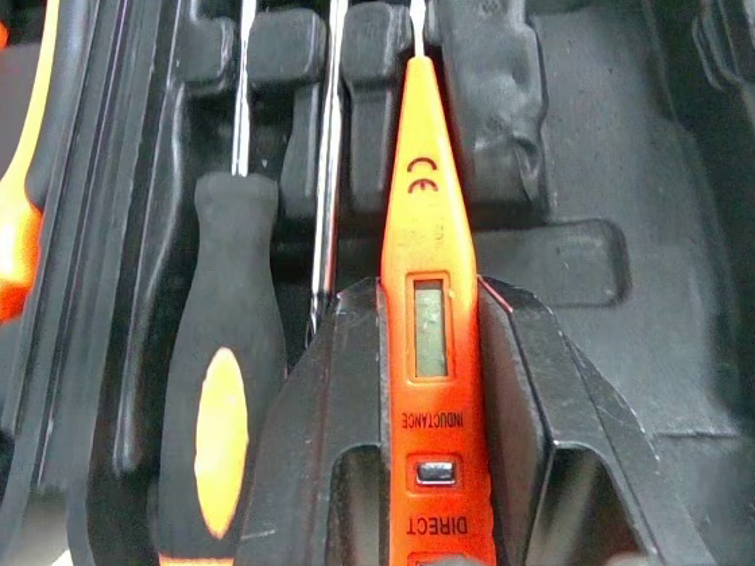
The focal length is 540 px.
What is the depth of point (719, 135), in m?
0.106
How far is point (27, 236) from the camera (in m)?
0.113
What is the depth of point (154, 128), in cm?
11.4
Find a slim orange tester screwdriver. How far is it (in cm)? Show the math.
Pixel: (425, 278)
Endpoints: (387, 316), (476, 314)
Size in the image = √((476 - 387)² + (316 - 314)²) = 89 px
True size ≈ 1.4 cm
Depth = focal length × true size / size in the image = 540 × 1.4 / 89 = 8.5 cm
